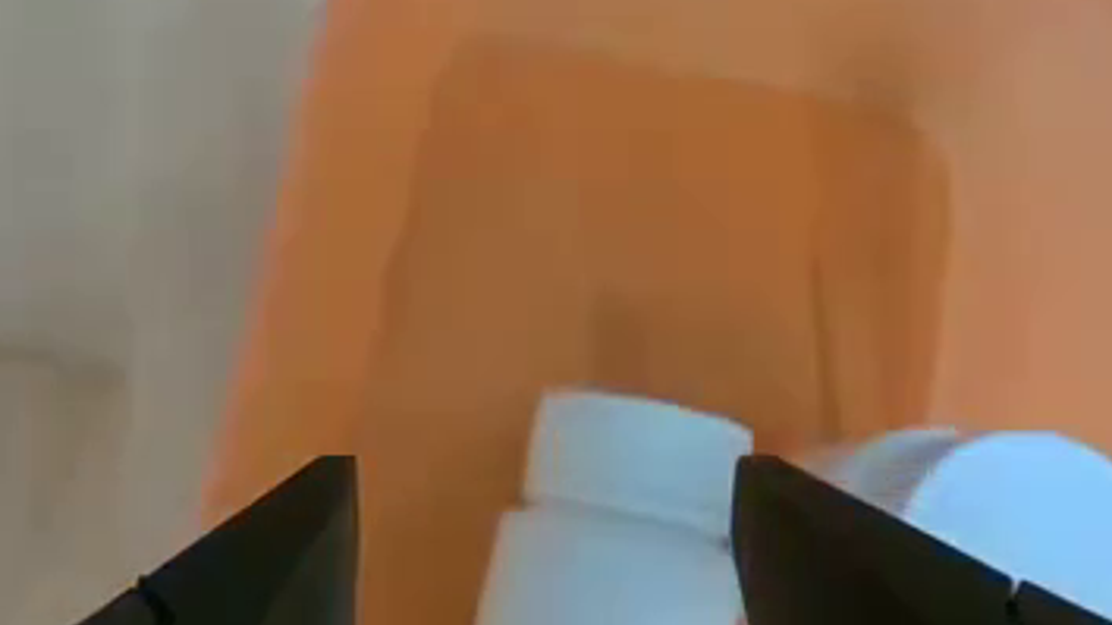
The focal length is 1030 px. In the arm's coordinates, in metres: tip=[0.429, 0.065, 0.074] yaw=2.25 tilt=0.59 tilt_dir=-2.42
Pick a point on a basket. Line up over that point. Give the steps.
Basket: at (510, 186)
Where the gripper would land: (537, 545)
Gap right in the image ~ -0.004 m
Gap up in the image ~ 0.070 m
Image right, in the arm's axes = (cos(yaw), sin(yaw)) = (cos(2.25), sin(2.25)) = (-0.628, 0.778)
Image up, in the arm's axes = (-sin(yaw), cos(yaw)) = (-0.778, -0.628)
Move = gap right * image right + gap up * image up = -0.004 * (-0.628, 0.778) + 0.070 * (-0.778, -0.628) = (-0.052, -0.047) m
Goal = tip + move = (0.429, 0.065) + (-0.052, -0.047) = (0.377, 0.018) m
Length of the move = sqrt((-0.052)**2 + (-0.047)**2) = 0.070 m
Lined up already (within 0.02 m)? 0.070 >= 0.02, so no
